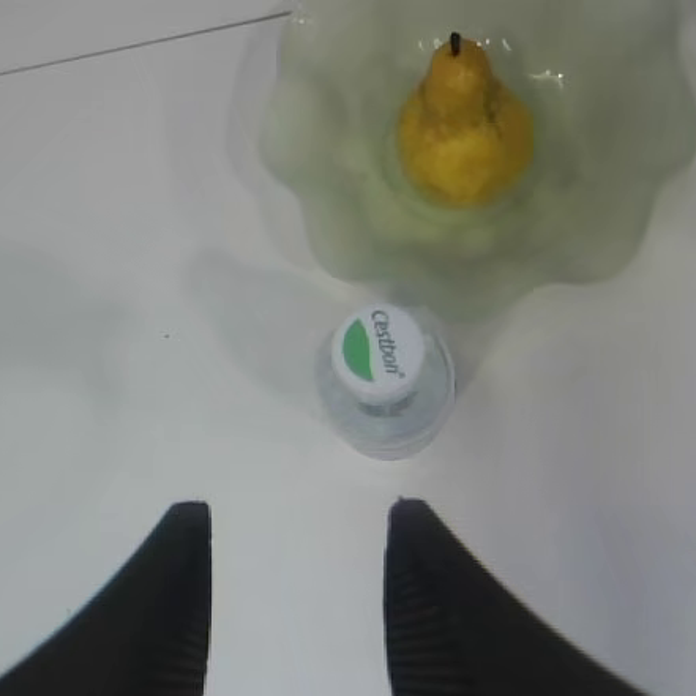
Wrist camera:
how far till the fingertips are even with the bottle 13.7 cm.
sideways offset the bottle vs gripper Right 3.1 cm.
